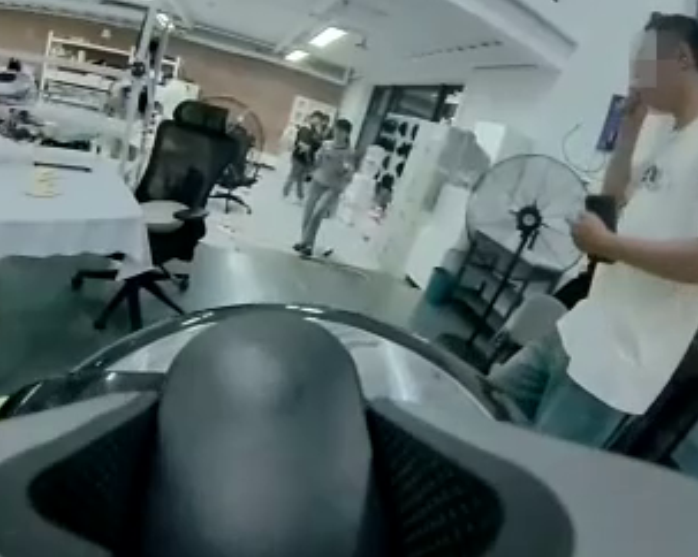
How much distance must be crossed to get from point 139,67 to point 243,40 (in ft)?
12.54

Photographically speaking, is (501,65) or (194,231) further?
(501,65)

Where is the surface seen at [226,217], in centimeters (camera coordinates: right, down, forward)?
(-136.9, -68.2, 371.8)

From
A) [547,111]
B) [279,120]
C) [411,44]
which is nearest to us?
[547,111]

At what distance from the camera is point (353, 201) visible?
5.33 m

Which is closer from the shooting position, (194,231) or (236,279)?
(194,231)

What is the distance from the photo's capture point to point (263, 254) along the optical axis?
2.86m

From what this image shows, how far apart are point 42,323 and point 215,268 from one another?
122.6 cm

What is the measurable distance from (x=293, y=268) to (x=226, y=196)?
6.623ft

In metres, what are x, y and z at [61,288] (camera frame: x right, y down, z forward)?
(-1.496, 0.099, 1.450)

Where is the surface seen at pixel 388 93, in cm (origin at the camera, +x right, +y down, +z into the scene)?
(77.6, -314.5, 555.3)

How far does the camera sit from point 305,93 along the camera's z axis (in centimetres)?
545.2

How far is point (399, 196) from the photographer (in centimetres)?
402.9

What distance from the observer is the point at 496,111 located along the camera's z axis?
336.6cm

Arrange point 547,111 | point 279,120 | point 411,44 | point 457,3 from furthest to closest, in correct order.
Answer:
point 279,120, point 411,44, point 547,111, point 457,3

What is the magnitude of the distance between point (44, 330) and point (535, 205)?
2767mm

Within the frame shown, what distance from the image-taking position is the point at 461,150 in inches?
127.68

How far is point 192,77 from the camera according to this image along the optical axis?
4.68 metres

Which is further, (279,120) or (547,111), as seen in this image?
(279,120)

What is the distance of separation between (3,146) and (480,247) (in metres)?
3.44

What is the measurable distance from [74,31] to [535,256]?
6998 mm

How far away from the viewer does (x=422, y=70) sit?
15.039ft

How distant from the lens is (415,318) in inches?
110.27
